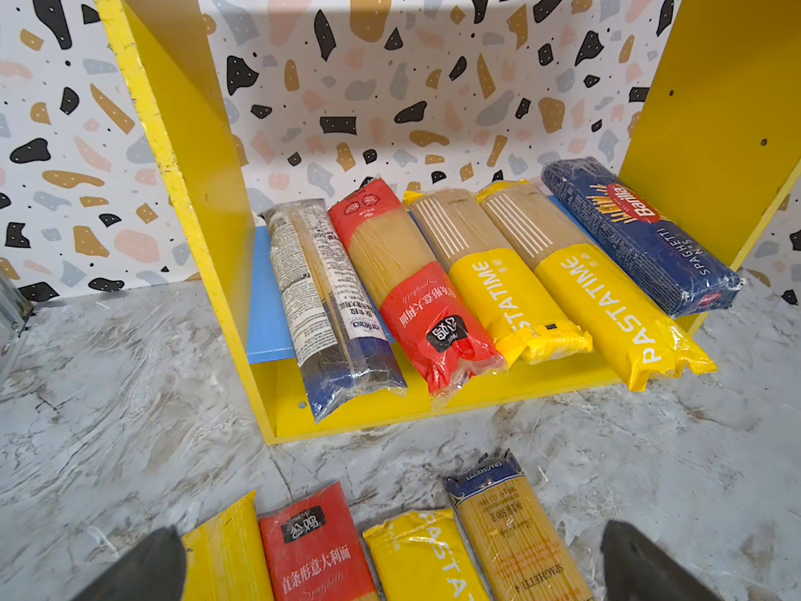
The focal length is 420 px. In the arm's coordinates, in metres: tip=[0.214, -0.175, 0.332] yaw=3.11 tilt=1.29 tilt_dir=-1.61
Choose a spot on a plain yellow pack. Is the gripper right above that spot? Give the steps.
Plain yellow pack: pixel (221, 582)
Spot straight below the gripper: below the image
Offset right in the image ≈ -0.139 m
Offset up in the image ≈ 0.085 m
Image right, in the arm's axes = (cos(yaw), sin(yaw)) = (cos(3.11), sin(3.11)) = (-1.000, 0.032)
Image up, in the arm's axes = (-sin(yaw), cos(yaw)) = (-0.032, -1.000)
Move = offset right * image right + offset up * image up = -0.139 * (-1.000, 0.032) + 0.085 * (-0.032, -1.000) = (0.136, -0.089) m
Goal = tip + move = (0.214, -0.175) + (0.136, -0.089) = (0.350, -0.264) m
Length of the move = sqrt(0.136^2 + (-0.089)^2) = 0.163 m
Lined up (within 0.02 m)? 0.163 >= 0.02, so no
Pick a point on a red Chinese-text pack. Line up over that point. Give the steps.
Red Chinese-text pack: pixel (413, 291)
Spot straight below the gripper: below the image
Offset right in the image ≈ 0.023 m
Offset up in the image ≈ 0.256 m
Image right, in the arm's axes = (cos(yaw), sin(yaw)) = (cos(3.11), sin(3.11)) = (-1.000, 0.032)
Image up, in the arm's axes = (-sin(yaw), cos(yaw)) = (-0.032, -1.000)
Move = offset right * image right + offset up * image up = 0.023 * (-1.000, 0.032) + 0.256 * (-0.032, -1.000) = (-0.031, -0.255) m
Goal = tip + move = (0.214, -0.175) + (-0.031, -0.255) = (0.183, -0.430) m
Length of the move = sqrt((-0.031)^2 + (-0.255)^2) = 0.257 m
Lined up to begin with (within 0.02 m)? 0.257 >= 0.02, so no
